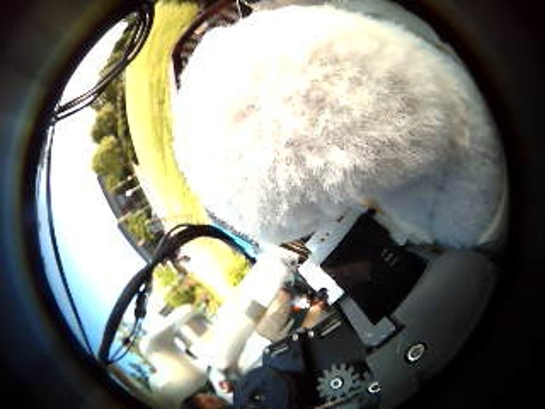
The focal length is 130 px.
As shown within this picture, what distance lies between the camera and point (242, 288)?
268mm

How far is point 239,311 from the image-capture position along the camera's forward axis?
220 millimetres

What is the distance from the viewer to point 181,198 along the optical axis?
2957mm

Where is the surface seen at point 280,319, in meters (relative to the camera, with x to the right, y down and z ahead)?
(0.052, 0.704, 0.593)

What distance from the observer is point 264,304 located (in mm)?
247

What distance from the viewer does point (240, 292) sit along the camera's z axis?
0.855 ft

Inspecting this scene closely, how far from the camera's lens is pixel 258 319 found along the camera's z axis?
216mm

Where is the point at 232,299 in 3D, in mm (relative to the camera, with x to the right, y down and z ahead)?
(-92, 232, 252)

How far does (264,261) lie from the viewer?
12.47 inches

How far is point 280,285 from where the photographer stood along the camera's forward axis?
28.6cm

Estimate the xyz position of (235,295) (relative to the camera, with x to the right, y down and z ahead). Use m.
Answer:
(-0.084, 0.224, 0.258)

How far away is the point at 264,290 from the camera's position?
0.262m
